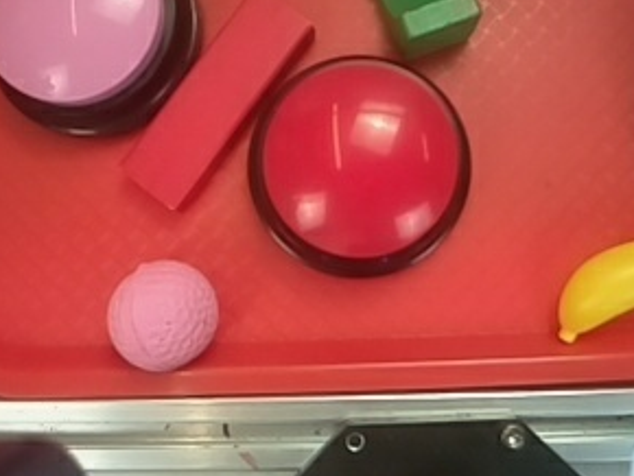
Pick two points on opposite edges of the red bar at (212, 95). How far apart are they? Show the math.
Physical size ~ 3.1 cm
Opposite edges: (188, 76), (245, 121)
Size in pixels = sqrt((245 - 188)**2 + (121 - 76)**2) = 73 px
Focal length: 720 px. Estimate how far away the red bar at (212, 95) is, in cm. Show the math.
Distance = focal length * physical size / size in pixels = 720 * 3.1 / 73 = 30.6 cm
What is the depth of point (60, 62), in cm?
28.6
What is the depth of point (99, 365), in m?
0.301
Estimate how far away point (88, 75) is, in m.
0.286
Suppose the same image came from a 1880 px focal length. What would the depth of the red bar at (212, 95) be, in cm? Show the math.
Distance = focal length * physical size / size in pixels = 1880 * 3.1 / 73 = 79.8 cm
